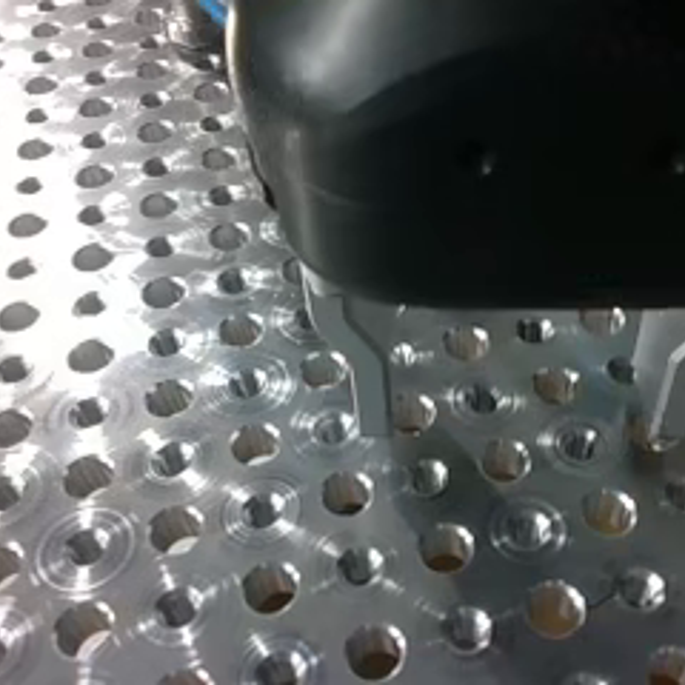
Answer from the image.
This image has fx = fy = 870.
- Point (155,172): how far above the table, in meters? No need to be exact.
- 0.00 m
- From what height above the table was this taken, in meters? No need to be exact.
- 0.13 m
